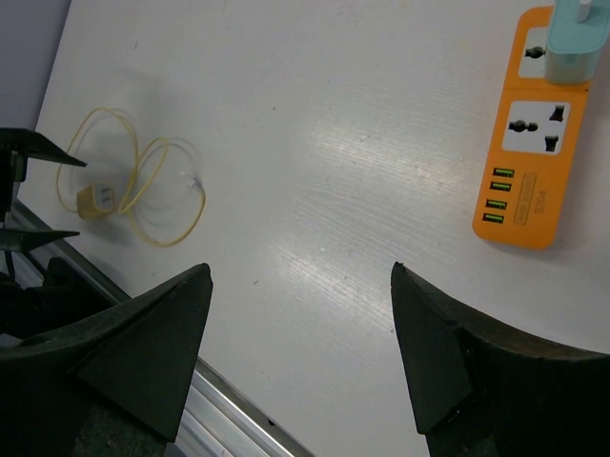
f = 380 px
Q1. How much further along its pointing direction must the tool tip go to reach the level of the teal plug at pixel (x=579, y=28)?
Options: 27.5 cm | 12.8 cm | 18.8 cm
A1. 12.8 cm

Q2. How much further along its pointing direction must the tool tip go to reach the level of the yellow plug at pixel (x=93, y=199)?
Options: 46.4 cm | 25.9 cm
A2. 25.9 cm

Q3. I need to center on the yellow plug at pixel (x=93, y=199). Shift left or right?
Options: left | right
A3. left

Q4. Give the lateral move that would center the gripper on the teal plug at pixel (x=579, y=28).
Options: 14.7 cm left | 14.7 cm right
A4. 14.7 cm right

